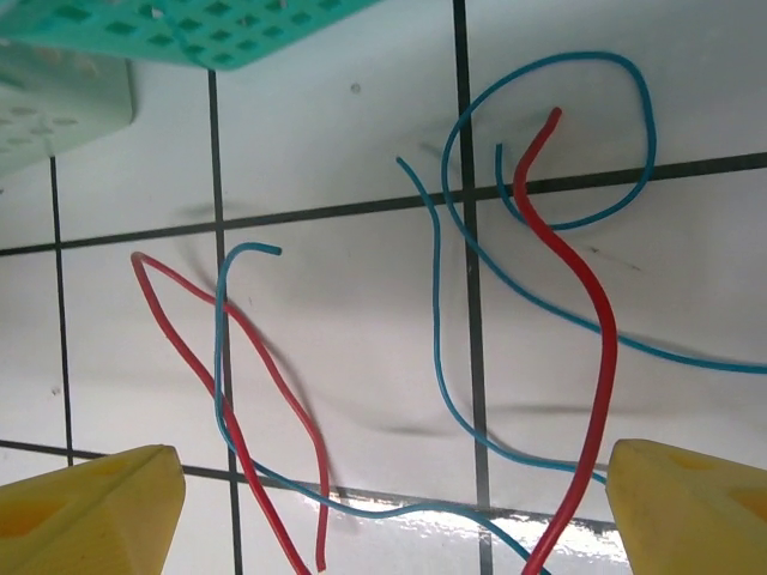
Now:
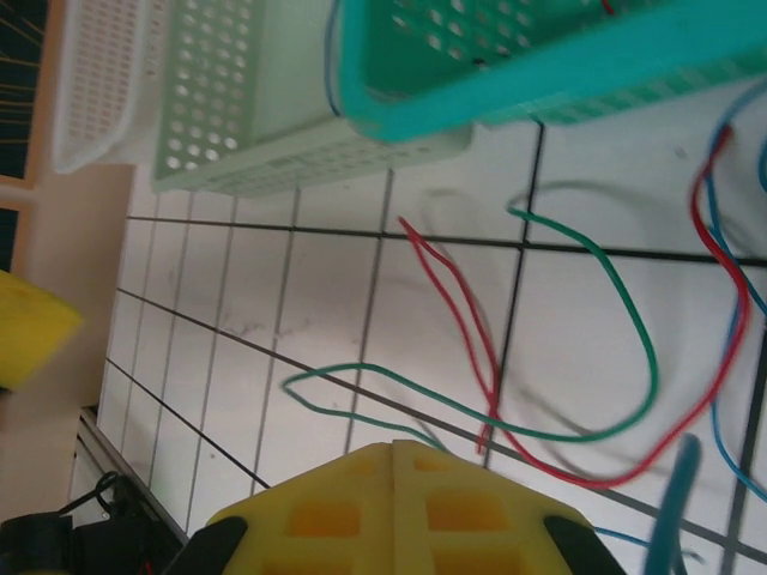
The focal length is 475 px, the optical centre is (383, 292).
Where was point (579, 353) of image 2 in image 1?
[305, 344]
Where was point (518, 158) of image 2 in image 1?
[194, 121]
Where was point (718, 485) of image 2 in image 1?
[466, 455]
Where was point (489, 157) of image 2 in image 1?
[162, 125]
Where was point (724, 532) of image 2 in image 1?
[480, 504]
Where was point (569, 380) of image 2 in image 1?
[302, 378]
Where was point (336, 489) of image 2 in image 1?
on the gripper
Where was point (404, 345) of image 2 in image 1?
[114, 384]
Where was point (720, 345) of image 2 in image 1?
[437, 298]
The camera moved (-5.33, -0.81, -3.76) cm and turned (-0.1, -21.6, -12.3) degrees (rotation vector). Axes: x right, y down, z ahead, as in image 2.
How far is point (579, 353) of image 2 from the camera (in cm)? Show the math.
Same point in image 1: (305, 344)
Lens distortion: small
With the camera's turn undone = (305, 344) rotated by (0.1, 21.6, 12.3) degrees = (476, 345)
Shift in x = 476 - 579 = -103 px
Pixels from centre = 476 - 383 = 93 px
Depth = (focal length × move right - pixels from centre × move ahead) / shift = (475 × (-5.33) - 93 × (-3.76)) / (-103) = (-2531.75 - (-349.68)) / (-103) = -2182.07 / (-103) = 21.2 cm
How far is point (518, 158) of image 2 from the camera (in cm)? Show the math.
Same point in image 1: (194, 121)
Lens distortion: small
With the camera's turn undone = (194, 121) rotated by (0.1, 21.6, 12.3) degrees = (418, 114)
Shift in x = 418 - 518 = -100 px
Pixels from centre = 418 - 383 = 35 px
Depth = (focal length × move right - pixels from centre × move ahead) / shift = (475 × (-5.33) - 35 × (-3.76)) / (-100) = (-2531.75 - (-131.6)) / (-100) = -2400.15 / (-100) = 24.0 cm
